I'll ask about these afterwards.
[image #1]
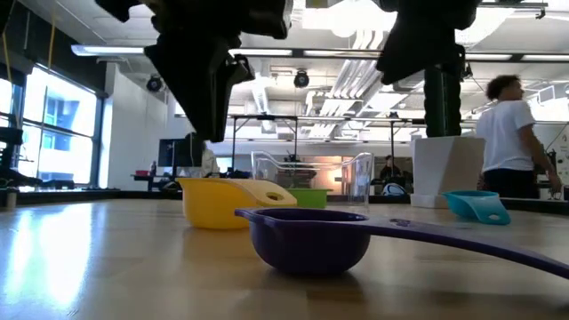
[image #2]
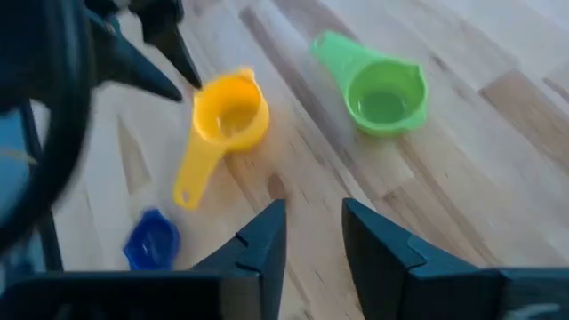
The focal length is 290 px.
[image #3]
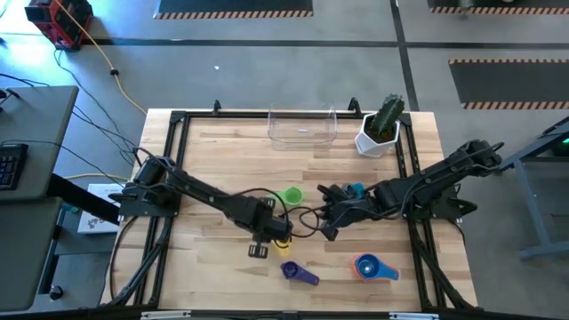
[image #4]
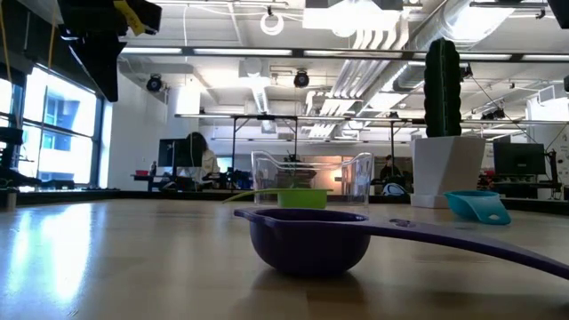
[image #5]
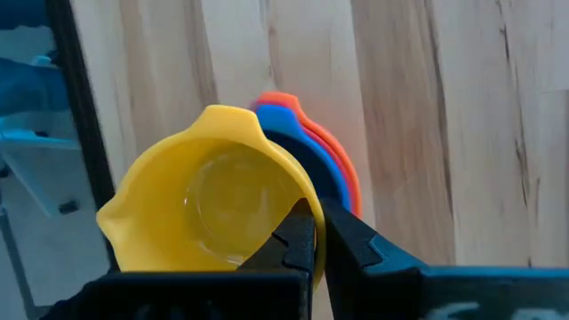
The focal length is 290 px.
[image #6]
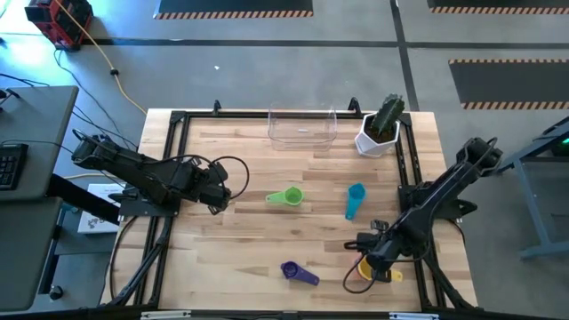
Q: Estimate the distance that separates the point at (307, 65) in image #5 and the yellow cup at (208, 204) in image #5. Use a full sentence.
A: The point at (307, 65) in image #5 and the yellow cup at (208, 204) in image #5 are 9.8 cm apart.
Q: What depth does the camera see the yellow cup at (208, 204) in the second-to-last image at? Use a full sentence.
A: Along the camera's viewing axis, the yellow cup at (208, 204) in the second-to-last image is 12.9 cm out.
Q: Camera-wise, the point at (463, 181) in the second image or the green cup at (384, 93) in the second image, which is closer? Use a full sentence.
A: For the point at (463, 181) in the second image versus the green cup at (384, 93) in the second image, closer to the camera is the point at (463, 181) in the second image.
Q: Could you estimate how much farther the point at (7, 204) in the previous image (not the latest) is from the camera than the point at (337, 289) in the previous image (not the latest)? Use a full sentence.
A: The point at (7, 204) in the previous image (not the latest) is more remote from the camera than the point at (337, 289) in the previous image (not the latest) by 134.9 cm.
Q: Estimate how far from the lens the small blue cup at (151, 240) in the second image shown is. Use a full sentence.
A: The small blue cup at (151, 240) in the second image shown is at a depth of 28.7 cm.
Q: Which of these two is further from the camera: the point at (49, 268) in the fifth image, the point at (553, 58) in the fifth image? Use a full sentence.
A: Of the pair the point at (49, 268) in the fifth image and the point at (553, 58) in the fifth image, the one farther out is the point at (49, 268) in the fifth image.
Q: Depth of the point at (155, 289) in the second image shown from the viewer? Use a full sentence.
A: The camera sees the point at (155, 289) in the second image shown at a depth of 3.5 cm.
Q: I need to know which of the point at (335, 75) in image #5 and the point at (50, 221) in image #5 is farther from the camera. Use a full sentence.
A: Between the point at (50, 221) in image #5 and the point at (335, 75) in image #5, the one that lies farther from the camera is the point at (50, 221) in image #5.
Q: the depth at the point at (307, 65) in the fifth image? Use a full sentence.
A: The point at (307, 65) in the fifth image has a depth from the camera of 17.0 cm.
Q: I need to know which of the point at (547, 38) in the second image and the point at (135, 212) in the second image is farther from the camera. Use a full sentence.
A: Between the point at (547, 38) in the second image and the point at (135, 212) in the second image, the object deeper in the scene is the point at (135, 212) in the second image.
